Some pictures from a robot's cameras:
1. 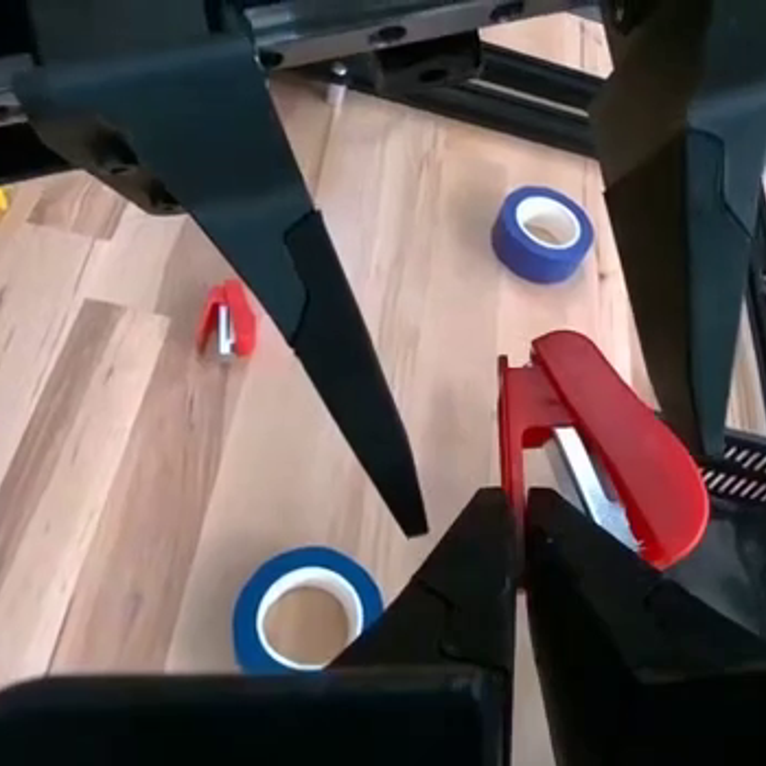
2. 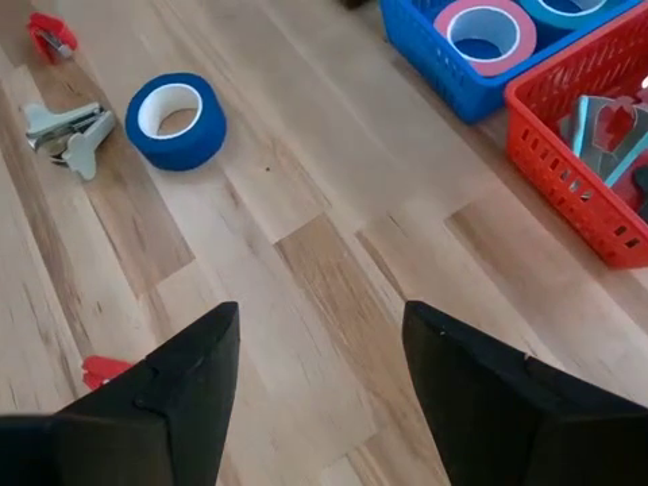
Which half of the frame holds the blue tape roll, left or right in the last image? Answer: left
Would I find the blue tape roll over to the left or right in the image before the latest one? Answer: right
